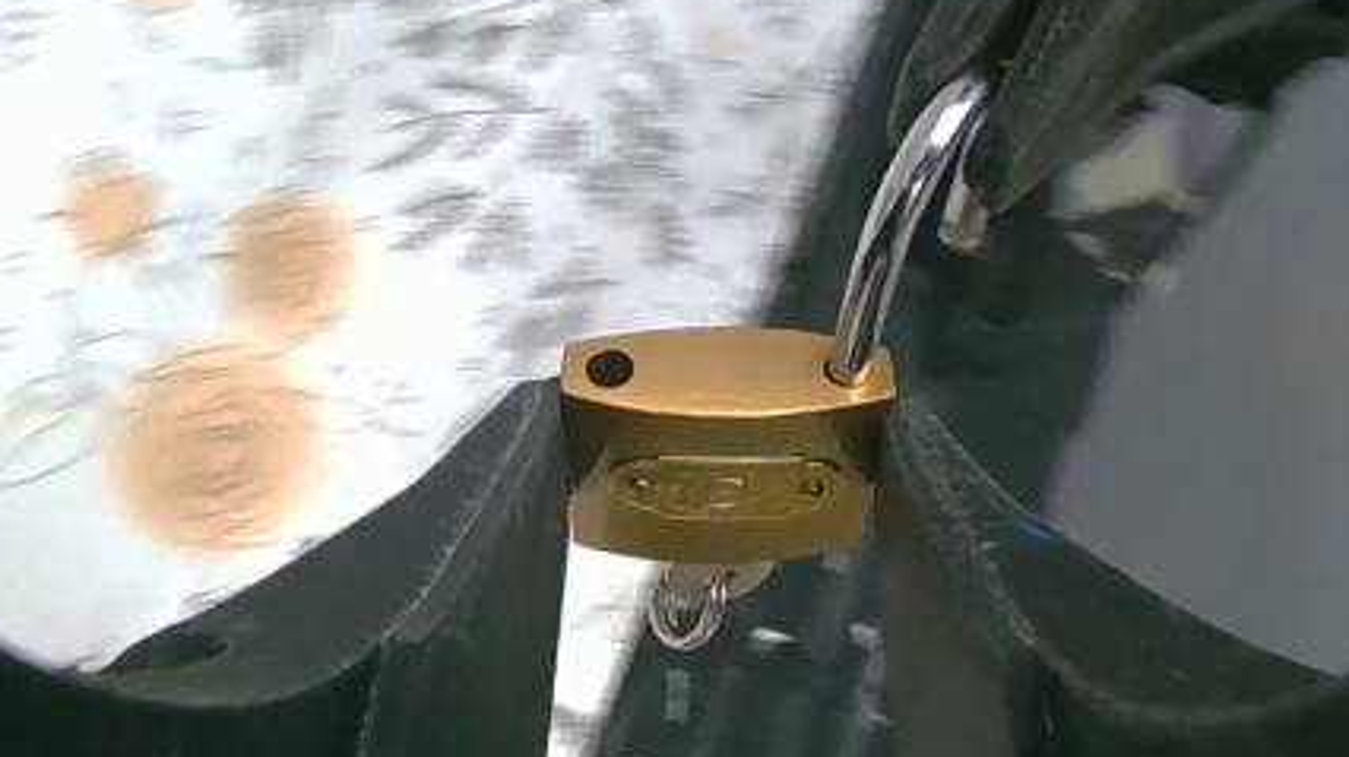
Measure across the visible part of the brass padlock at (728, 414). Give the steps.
Real size ≈ 2.8 cm
Edges: (728, 327), (728, 565)
Size in pixels = 565 - 327 = 238 px
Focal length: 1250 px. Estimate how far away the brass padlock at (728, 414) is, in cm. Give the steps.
Distance from the camera = focal length × real size / size in pixels = 1250 × 2.8 / 238 = 14.7 cm
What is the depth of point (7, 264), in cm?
23.6
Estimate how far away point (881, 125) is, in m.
0.389
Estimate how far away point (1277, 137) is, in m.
0.552
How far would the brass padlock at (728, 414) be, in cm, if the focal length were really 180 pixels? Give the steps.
Distance from the camera = focal length × real size / size in pixels = 180 × 2.8 / 238 = 2.1 cm
